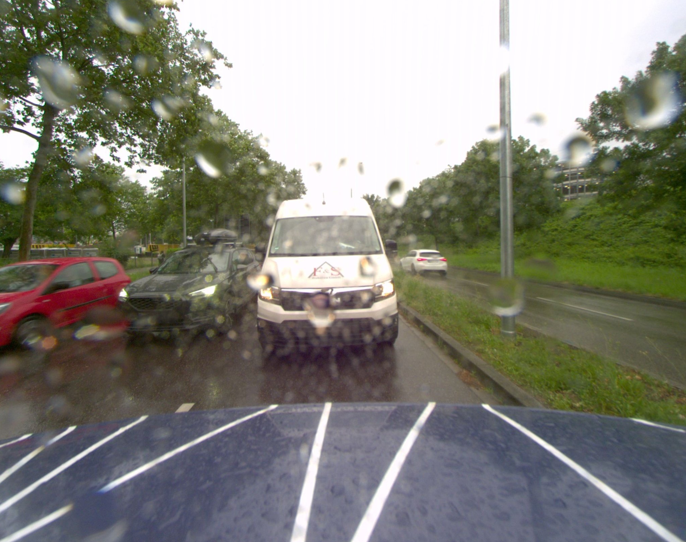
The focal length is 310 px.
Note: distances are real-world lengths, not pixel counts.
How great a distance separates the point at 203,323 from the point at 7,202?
105 feet

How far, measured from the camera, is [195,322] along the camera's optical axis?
4941mm

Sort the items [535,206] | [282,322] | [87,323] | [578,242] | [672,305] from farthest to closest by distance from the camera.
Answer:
[578,242], [535,206], [672,305], [87,323], [282,322]

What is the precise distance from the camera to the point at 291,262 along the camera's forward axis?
4376mm

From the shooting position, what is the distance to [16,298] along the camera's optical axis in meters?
5.00

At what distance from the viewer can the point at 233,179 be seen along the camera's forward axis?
2283cm

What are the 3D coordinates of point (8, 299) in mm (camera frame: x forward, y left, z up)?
(4959, 5655, -480)

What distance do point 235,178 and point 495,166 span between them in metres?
19.1

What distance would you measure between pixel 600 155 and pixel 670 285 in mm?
5395

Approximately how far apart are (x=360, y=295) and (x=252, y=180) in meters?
21.2

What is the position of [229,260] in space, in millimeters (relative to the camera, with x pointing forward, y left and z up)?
(6522, 2460, 228)

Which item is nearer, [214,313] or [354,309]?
[354,309]

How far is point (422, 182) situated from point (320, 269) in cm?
3895

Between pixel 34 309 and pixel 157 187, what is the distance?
1920 centimetres

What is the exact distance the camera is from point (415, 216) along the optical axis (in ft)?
128

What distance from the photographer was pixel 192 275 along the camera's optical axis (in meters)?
7.18

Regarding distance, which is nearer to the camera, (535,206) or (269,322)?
(269,322)

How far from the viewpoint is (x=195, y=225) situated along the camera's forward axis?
44.4 meters

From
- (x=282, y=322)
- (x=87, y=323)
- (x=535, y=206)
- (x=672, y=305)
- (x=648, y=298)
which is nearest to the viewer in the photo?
(x=282, y=322)

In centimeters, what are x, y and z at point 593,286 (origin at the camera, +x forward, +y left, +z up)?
(1214, -942, -55)

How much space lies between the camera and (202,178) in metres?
21.3

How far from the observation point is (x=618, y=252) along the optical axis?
19.8m

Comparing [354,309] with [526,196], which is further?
[526,196]
